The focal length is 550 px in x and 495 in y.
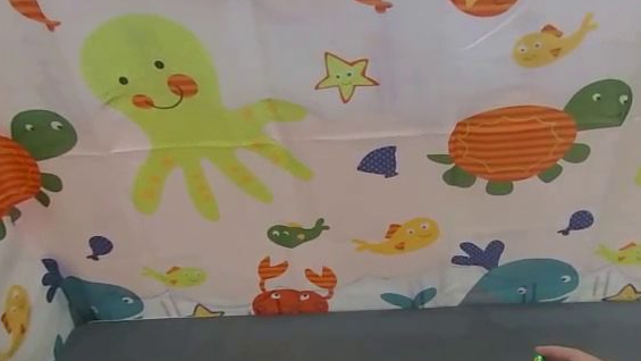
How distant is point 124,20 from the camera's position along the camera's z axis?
1.974 ft

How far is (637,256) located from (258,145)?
536mm

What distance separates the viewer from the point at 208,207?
730 millimetres

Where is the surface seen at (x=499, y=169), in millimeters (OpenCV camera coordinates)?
(217, -16, 654)

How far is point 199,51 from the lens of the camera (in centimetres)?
61.3

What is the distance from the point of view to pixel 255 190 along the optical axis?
71.2cm

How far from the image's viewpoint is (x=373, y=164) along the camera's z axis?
2.169 ft

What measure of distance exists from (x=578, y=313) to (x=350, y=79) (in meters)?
0.501

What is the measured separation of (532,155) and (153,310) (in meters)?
0.609

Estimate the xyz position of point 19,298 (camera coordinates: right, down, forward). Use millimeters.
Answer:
(-375, 168, 738)

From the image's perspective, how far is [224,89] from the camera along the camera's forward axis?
24.94 inches

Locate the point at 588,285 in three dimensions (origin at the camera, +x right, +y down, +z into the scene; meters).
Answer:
(0.389, 0.167, 0.746)

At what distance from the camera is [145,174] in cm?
70.4

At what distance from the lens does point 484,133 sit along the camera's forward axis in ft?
2.052

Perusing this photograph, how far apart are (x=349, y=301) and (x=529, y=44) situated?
466mm

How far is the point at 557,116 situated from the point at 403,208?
0.729ft

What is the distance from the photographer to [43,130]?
0.683 metres
